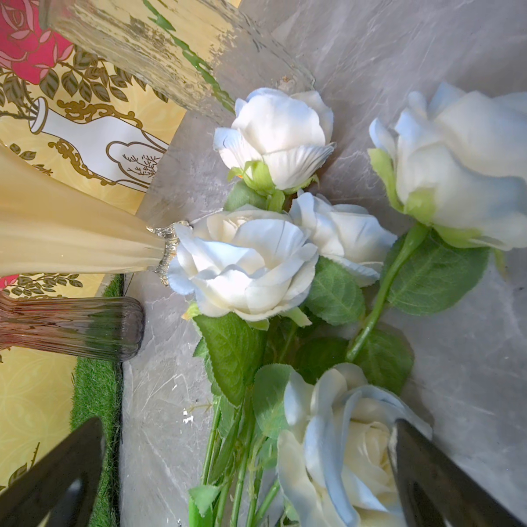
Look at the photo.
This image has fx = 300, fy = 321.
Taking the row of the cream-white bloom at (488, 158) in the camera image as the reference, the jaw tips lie below it.
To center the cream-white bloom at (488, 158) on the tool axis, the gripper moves 90 millimetres to the right and 72 millimetres up.
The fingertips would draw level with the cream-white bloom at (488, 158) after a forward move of 52 millimetres.
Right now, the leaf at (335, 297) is 107 millimetres from the gripper tips.
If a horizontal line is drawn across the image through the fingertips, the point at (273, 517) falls below it.
